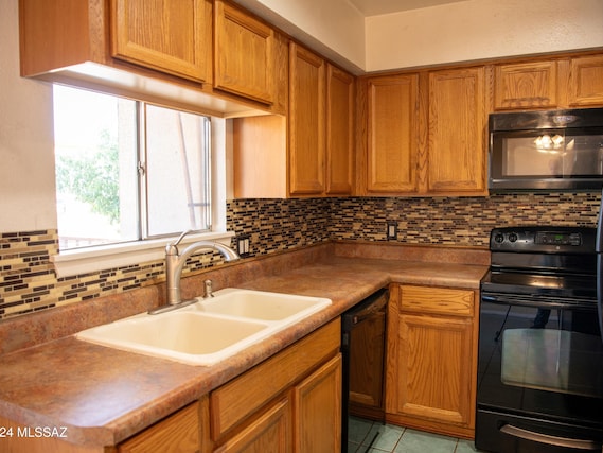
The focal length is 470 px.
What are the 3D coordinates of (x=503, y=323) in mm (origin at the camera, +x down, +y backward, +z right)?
(485, -2330, 1018)

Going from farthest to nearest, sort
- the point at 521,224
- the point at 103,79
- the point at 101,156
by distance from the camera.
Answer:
the point at 521,224 → the point at 101,156 → the point at 103,79

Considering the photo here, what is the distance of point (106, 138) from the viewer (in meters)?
1.84

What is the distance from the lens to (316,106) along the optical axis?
2.49 m

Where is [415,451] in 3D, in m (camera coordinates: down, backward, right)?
(1.16, -2.41, 0.59)

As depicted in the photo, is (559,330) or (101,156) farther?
(559,330)

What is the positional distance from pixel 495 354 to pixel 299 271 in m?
1.14

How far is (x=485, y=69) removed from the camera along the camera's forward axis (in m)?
2.64

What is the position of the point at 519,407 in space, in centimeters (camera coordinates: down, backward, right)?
(91, -232, 110)

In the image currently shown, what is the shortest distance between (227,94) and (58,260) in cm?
83

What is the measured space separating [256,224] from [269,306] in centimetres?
58

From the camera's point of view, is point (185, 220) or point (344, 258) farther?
point (344, 258)

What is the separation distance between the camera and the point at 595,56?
2421 mm

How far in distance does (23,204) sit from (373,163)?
80.2 inches

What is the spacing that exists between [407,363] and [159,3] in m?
2.11

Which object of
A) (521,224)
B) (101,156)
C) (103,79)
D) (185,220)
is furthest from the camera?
(521,224)

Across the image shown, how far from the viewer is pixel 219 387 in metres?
1.26

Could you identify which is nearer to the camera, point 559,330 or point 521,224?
point 559,330

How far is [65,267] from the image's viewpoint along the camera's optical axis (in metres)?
1.52

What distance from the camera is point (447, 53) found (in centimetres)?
267

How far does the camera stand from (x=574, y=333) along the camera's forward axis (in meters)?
2.19

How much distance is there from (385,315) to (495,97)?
4.53 feet

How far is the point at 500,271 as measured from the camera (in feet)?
8.99
